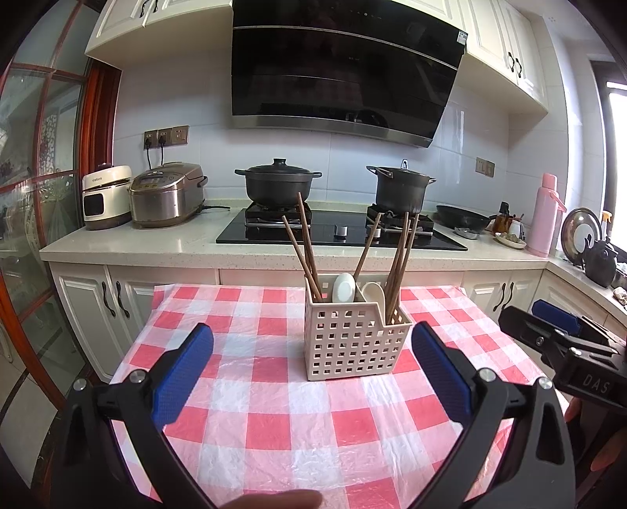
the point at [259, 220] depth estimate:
76.2 centimeters
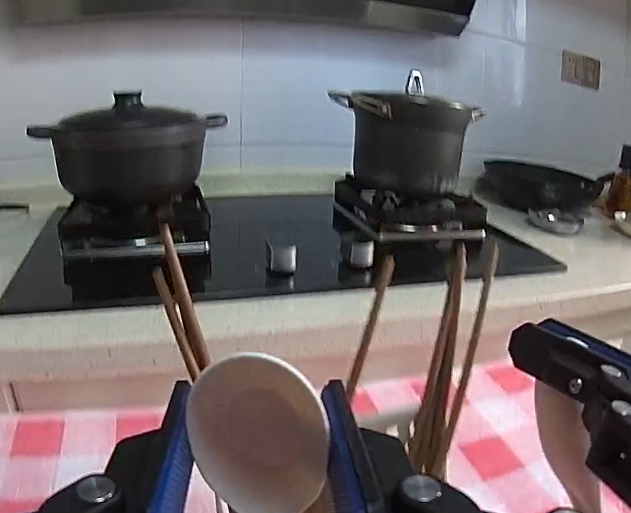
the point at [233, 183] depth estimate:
101.4 centimeters
